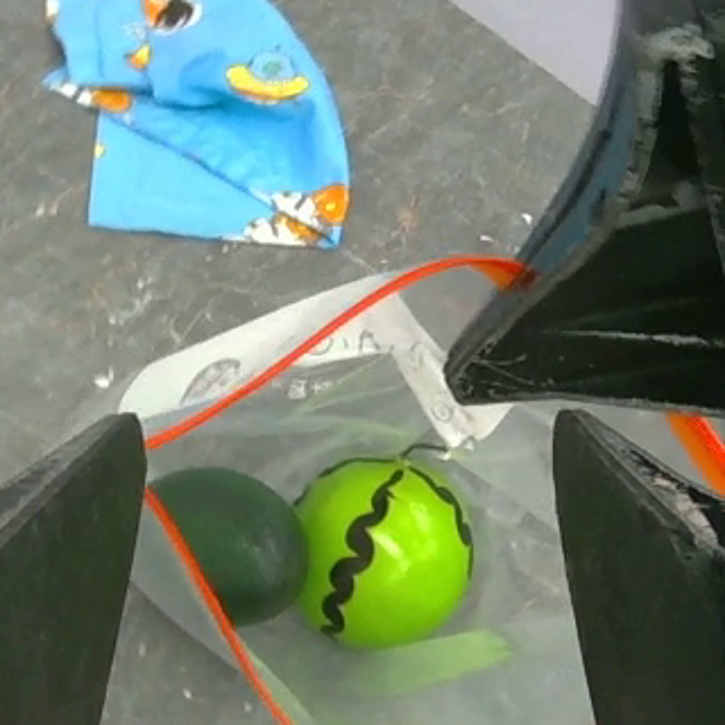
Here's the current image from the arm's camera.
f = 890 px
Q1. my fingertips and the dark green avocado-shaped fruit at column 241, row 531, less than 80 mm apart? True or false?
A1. false

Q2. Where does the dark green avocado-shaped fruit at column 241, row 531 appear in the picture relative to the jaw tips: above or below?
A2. below

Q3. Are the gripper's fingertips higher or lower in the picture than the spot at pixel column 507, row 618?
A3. higher

